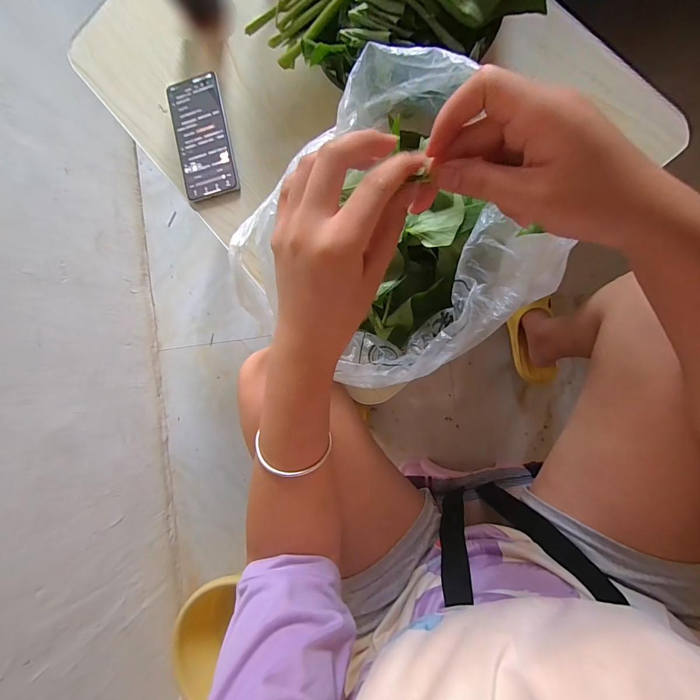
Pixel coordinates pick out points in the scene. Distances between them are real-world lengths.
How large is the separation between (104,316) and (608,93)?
38.75 inches

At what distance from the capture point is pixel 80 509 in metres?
0.675

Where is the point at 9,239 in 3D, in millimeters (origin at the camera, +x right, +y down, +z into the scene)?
(-647, -210, 652)

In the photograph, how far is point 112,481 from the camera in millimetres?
750

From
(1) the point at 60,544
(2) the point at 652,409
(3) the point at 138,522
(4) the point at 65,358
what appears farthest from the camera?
(3) the point at 138,522

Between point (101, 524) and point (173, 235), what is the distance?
71.6cm

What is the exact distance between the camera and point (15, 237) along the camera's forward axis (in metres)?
0.662

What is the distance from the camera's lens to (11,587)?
54.5cm

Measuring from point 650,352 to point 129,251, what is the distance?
1.065 meters

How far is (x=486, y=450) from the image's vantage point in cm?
80.4

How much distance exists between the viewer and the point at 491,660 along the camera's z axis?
8.86 inches

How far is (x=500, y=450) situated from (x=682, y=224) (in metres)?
0.714

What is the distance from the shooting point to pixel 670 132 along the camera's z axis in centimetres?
37.1

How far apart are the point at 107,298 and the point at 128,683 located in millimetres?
827

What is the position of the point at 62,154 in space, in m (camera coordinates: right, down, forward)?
(-0.659, -0.449, 0.787)

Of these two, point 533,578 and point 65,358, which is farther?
point 65,358

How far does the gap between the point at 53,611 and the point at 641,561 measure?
88.3cm

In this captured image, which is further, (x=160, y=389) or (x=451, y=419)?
(x=160, y=389)

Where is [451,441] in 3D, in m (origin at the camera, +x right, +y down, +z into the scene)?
(0.243, 0.219, 0.818)

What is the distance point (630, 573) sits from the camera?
34.6cm

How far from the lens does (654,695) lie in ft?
0.626

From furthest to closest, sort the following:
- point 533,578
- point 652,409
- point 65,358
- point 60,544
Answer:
point 65,358, point 60,544, point 533,578, point 652,409

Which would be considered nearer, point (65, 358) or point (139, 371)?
point (65, 358)
